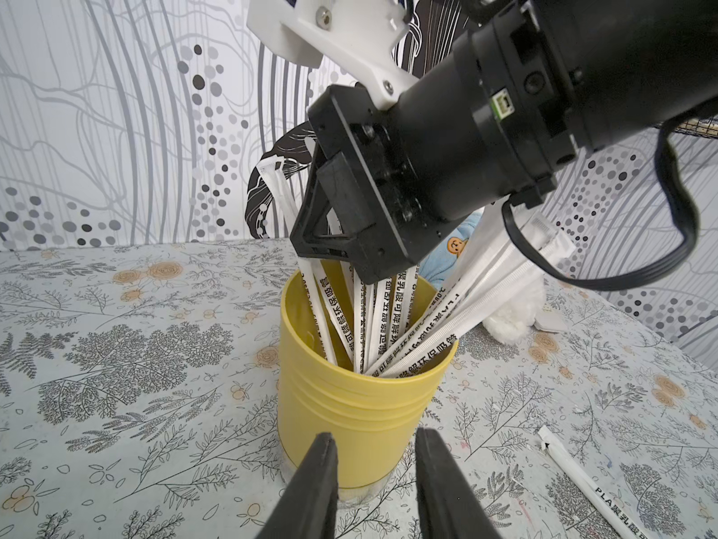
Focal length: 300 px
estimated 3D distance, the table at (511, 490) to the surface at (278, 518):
301mm
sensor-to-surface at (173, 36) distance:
391mm
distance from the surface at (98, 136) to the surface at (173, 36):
153mm
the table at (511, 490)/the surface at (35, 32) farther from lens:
The surface at (35, 32)
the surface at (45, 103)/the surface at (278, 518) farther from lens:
The surface at (45, 103)
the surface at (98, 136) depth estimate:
409mm
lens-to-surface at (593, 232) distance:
666mm
